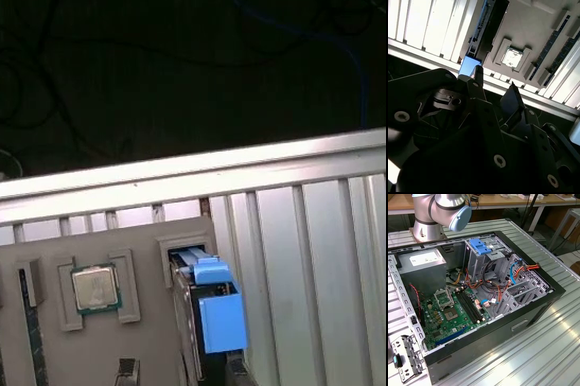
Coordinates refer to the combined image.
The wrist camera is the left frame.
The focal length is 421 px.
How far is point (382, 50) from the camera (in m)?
1.186
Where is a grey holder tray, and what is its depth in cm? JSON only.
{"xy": [135, 338], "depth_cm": 34.9}
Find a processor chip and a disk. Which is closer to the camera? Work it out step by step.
Processor chip: at (96, 288), depth ≈ 33.6 cm
Disk: at (213, 312), depth ≈ 19.7 cm
Comparison: 19.7 < 33.6
Closer to the camera: disk
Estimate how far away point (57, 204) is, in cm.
35.6
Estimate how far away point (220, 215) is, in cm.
35.6
